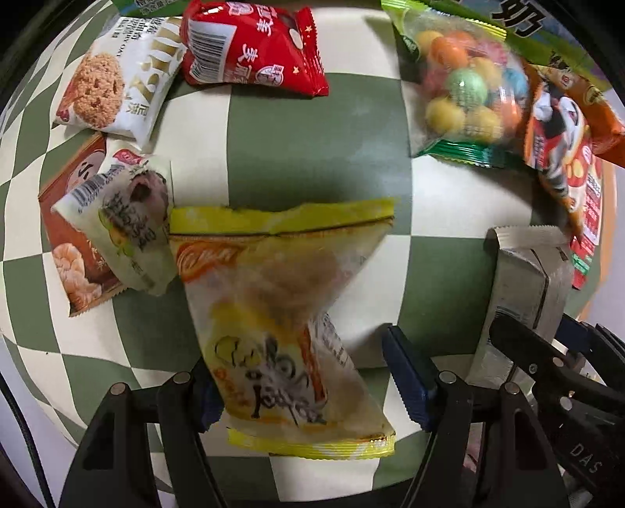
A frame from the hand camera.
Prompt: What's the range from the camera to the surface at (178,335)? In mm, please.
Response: 111 mm

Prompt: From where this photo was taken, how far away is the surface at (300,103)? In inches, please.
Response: 3.3 in

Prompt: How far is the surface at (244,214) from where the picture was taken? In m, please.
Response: 0.086 m

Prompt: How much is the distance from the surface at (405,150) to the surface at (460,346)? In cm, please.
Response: 10.5 cm

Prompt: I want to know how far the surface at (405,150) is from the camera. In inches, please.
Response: 3.5 in

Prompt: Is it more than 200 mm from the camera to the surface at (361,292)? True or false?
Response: False

